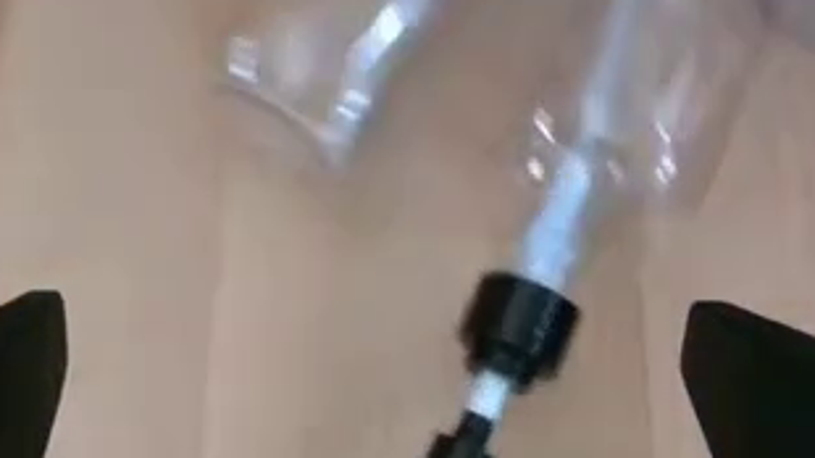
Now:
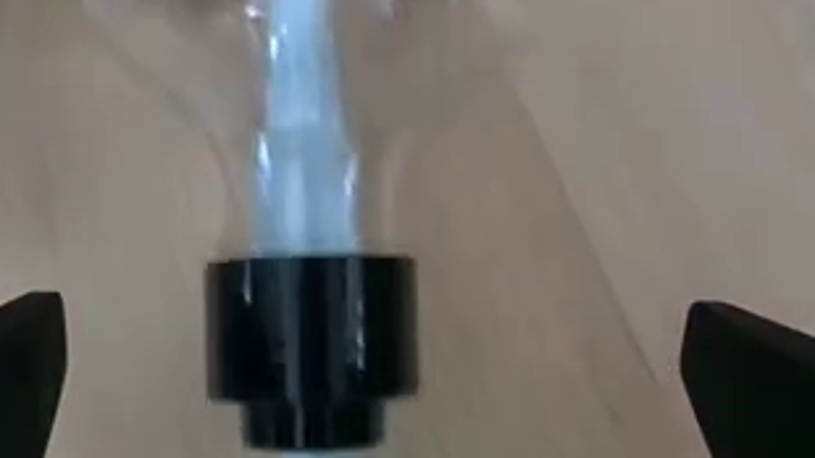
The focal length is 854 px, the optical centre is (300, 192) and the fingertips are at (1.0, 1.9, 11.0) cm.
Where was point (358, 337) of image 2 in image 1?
[540, 335]
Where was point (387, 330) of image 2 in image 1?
[557, 340]
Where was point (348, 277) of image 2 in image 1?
[548, 304]
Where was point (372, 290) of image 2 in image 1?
[557, 317]
